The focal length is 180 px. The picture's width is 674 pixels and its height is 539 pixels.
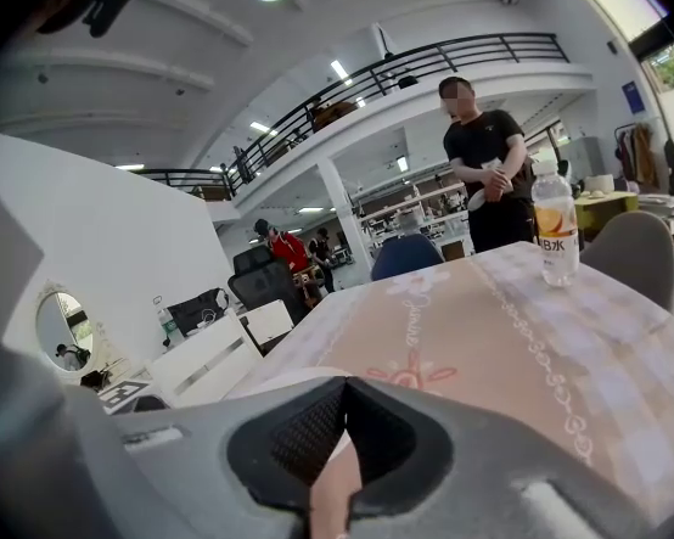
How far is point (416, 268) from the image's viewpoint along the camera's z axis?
867mm

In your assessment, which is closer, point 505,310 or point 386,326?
point 505,310

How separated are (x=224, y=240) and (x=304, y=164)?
2437 mm

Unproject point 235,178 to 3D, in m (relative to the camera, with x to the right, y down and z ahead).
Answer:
(-2.304, -2.089, 3.725)

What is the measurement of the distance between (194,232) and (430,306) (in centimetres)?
211.0

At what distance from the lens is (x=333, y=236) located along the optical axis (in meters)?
4.898

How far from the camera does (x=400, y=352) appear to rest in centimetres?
23.1

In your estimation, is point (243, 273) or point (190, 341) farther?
point (243, 273)

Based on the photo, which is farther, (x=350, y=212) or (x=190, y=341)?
(x=350, y=212)

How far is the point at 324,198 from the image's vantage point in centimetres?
449.5

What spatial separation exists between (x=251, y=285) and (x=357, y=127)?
2704 millimetres

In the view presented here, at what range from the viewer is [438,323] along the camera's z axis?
256 mm

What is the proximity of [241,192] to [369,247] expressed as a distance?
2.776m

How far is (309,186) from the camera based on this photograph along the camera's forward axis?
363.8 centimetres

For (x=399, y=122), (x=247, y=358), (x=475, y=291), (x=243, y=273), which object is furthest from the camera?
(x=399, y=122)

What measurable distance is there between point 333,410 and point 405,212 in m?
2.873

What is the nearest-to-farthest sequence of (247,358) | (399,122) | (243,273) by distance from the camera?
(247,358)
(243,273)
(399,122)

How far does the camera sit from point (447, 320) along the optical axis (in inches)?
9.82

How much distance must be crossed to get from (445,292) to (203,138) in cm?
515.0

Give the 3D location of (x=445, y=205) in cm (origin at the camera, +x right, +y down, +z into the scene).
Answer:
(174.4, -107.3, 264.2)

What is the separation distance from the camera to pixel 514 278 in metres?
0.260

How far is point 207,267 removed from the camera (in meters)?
1.624

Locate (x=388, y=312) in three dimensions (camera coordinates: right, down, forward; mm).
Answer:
(106, 87, 361)
